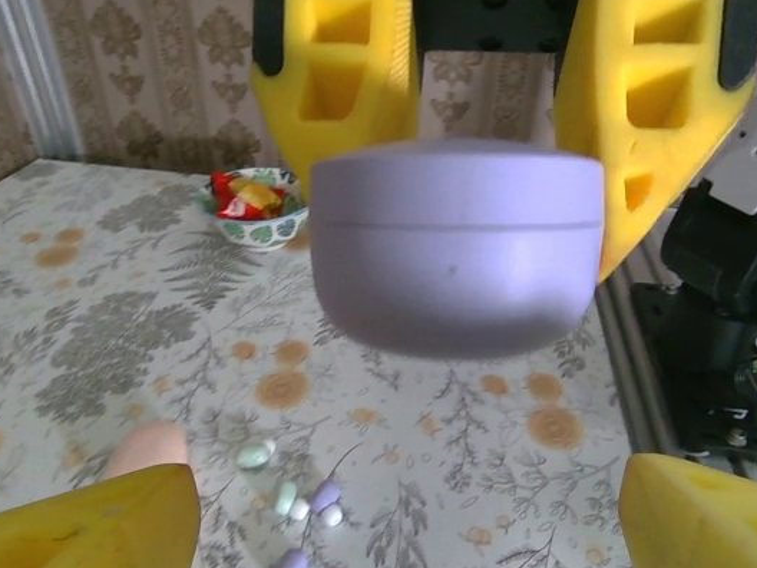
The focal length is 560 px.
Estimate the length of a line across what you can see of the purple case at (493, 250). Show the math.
Actual size ≈ 3.6 cm
Edges: (311, 250), (600, 250)
Size in the image = 600 − 311 = 289 px
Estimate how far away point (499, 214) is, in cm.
6.0
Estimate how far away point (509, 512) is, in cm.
34.5
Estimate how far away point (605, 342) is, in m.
0.483
